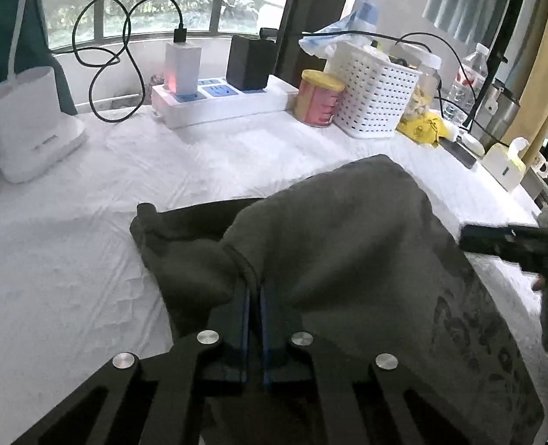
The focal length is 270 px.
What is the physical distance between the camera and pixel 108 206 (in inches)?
6.47

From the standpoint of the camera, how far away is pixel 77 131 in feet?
0.638

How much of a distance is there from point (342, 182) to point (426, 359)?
0.127m

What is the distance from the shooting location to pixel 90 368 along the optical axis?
3.85 inches

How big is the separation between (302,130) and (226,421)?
0.935ft

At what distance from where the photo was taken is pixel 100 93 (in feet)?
3.717

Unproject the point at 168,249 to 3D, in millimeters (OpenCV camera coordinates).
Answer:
(-58, 15, 143)

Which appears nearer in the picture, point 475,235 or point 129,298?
point 129,298

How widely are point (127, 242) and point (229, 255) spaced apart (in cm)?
7.6

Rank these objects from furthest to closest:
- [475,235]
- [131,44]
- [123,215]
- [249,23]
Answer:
1. [249,23]
2. [131,44]
3. [475,235]
4. [123,215]

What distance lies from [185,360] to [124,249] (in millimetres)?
109

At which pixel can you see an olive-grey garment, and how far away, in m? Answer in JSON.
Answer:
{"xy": [344, 242], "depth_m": 0.153}

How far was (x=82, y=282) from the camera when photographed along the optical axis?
0.125m

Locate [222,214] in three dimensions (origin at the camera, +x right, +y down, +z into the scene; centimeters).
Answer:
(-3.1, -0.5, 16.2)

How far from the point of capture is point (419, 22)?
1.215 meters

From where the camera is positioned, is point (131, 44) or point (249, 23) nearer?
point (131, 44)

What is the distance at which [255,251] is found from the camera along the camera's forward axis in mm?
125

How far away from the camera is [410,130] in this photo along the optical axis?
35.4cm
